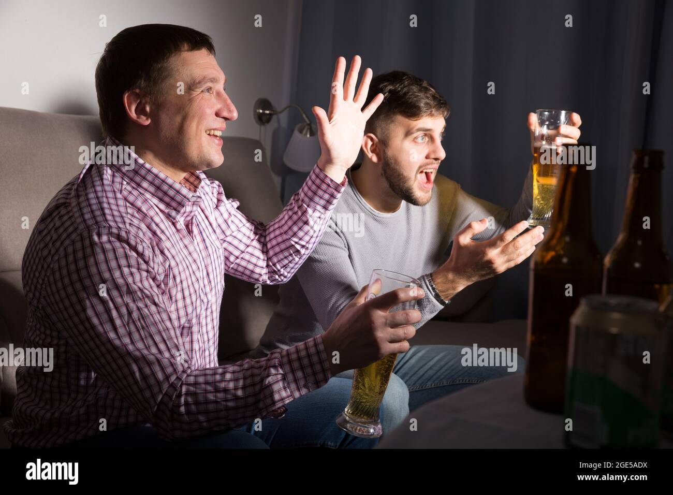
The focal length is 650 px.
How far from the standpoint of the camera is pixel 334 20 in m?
3.09

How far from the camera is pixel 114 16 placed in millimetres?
2146

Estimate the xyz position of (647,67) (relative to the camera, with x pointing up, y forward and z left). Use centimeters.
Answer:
(65, 234, -112)

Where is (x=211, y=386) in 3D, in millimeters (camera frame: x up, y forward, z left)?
(-215, 1012, 194)

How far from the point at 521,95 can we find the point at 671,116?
22.6 inches

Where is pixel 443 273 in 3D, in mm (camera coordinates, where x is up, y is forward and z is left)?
(-55, 1389, -229)

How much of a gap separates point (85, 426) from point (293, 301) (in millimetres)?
784

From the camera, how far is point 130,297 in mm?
1035

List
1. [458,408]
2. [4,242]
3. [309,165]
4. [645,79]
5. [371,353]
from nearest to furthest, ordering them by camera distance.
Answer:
1. [458,408]
2. [371,353]
3. [4,242]
4. [645,79]
5. [309,165]

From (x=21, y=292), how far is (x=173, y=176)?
50 centimetres

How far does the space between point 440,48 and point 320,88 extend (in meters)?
0.61

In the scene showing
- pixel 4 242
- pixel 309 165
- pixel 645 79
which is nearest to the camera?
pixel 4 242

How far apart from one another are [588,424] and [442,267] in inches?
34.0

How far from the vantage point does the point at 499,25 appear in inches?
106

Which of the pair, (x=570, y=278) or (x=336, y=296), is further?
(x=336, y=296)

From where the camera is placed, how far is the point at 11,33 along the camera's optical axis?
1830 millimetres

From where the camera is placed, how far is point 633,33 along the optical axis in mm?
2330

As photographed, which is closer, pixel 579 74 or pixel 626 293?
pixel 626 293

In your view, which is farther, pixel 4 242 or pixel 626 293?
pixel 4 242

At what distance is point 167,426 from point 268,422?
41 centimetres

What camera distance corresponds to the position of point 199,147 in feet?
4.39

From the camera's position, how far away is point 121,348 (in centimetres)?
100

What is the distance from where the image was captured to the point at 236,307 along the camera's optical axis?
6.55 ft
